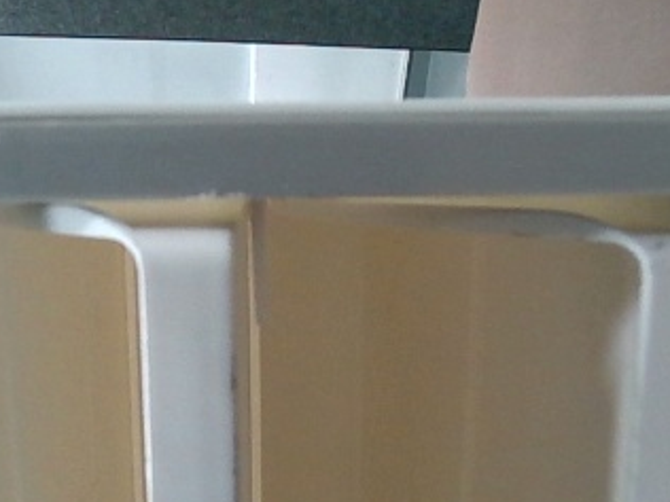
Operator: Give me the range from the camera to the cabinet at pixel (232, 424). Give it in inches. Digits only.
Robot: 4.2
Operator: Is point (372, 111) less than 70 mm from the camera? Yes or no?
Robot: No
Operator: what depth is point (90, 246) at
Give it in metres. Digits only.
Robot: 0.256
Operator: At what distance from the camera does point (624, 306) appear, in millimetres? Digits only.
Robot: 124
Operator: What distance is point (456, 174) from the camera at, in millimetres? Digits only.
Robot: 109
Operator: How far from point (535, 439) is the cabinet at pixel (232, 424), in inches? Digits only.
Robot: 3.2
